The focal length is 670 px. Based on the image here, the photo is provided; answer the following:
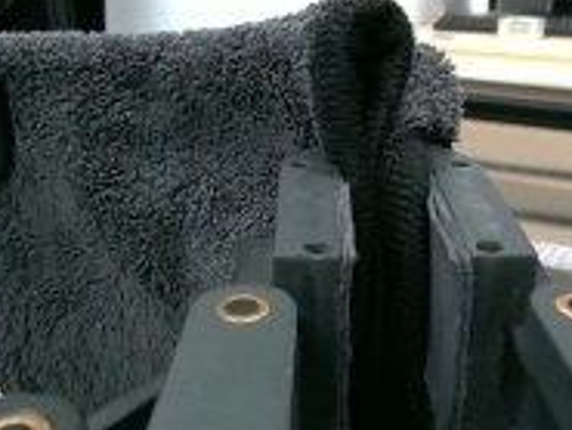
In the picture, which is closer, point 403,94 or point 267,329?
point 267,329

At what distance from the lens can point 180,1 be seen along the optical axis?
166.3cm

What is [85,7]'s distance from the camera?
1.576 m

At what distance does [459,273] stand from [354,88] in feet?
0.105

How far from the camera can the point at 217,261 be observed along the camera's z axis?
13.7 centimetres

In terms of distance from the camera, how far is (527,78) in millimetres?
1281

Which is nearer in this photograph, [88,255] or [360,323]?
[360,323]

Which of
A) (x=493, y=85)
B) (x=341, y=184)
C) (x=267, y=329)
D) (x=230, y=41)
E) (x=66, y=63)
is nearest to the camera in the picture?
(x=267, y=329)

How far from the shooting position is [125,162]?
156 millimetres

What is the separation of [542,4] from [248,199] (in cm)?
177.4

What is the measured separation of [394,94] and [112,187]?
0.081 meters

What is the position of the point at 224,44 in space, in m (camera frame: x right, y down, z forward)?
(-0.013, -0.036, 0.139)

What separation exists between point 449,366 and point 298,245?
25 mm

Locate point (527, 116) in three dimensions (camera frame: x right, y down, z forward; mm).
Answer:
(388, -159, 1051)

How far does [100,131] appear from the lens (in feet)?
0.519

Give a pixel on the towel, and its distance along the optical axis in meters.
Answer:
(140, 205), 0.154 meters

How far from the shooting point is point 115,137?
0.157 m

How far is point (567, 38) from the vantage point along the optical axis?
1444 mm
